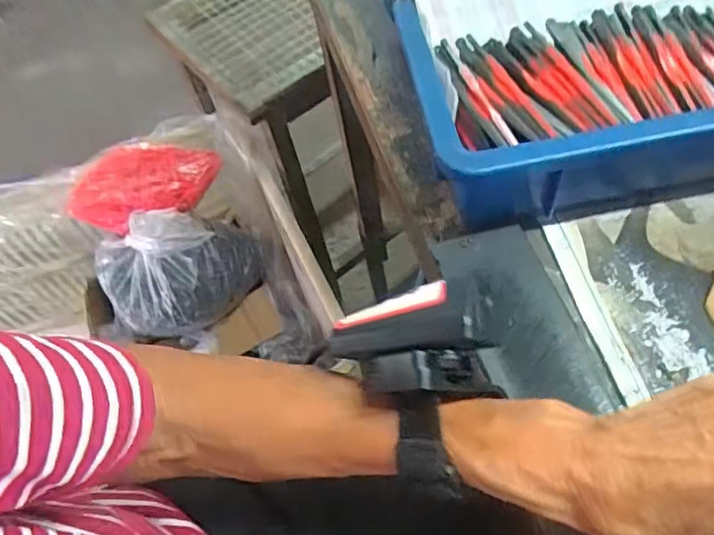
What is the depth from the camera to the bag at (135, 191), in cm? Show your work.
Edge pixels: (67, 211), (217, 155)
Physical size parallel to the image plane: about 20.7 cm
Size in pixels = sqrt((217 - 67)^2 + (211 - 155)^2) = 160 px
Focal length: about 590 px
Depth = focal length * physical size / size in pixels = 590 * 20.7 / 160 = 76.3 cm
